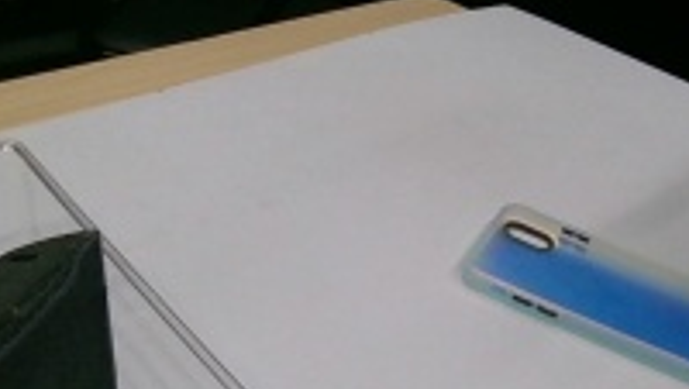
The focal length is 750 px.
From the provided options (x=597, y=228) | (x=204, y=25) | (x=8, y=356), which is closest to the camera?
(x=8, y=356)

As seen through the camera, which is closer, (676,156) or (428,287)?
(428,287)

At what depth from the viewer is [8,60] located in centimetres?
189.8

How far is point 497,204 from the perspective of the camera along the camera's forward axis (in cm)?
44.8

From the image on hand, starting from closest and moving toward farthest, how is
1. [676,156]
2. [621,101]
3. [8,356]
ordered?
[8,356], [676,156], [621,101]

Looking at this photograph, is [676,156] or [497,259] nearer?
[497,259]

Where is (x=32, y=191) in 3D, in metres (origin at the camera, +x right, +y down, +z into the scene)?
(-0.127, -0.001, 0.311)

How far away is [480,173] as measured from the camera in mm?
476

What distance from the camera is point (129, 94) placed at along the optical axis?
547mm

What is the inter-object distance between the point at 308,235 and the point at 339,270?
0.106ft

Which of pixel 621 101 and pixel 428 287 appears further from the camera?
pixel 621 101

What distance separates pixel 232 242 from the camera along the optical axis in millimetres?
387

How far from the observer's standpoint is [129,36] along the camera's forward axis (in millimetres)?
1085

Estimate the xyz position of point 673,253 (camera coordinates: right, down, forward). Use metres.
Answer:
(0.192, 0.034, 0.429)

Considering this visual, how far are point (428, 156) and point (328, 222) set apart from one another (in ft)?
0.343

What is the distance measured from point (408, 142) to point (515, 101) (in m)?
0.121

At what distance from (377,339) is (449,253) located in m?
0.083

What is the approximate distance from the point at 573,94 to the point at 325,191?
0.861 ft

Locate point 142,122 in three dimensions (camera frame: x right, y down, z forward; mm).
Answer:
(-125, -44, 477)

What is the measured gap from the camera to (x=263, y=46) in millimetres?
645

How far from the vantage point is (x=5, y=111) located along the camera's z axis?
50.4 cm

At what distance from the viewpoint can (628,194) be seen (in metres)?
0.477

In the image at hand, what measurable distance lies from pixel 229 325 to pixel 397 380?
80 mm
